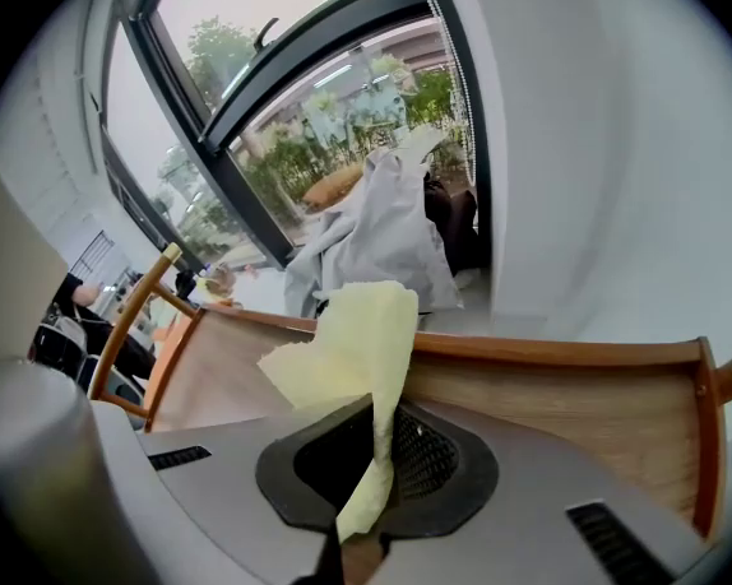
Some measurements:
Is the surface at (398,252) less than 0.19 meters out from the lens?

no

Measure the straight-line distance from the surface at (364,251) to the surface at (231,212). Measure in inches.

approximately 31.3 inches

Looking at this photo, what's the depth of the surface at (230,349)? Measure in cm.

approximately 21.8 centimeters

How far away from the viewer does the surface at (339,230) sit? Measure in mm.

approximately 438 millimeters

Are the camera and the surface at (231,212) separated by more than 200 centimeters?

no

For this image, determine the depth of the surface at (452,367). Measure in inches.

approximately 3.9 inches

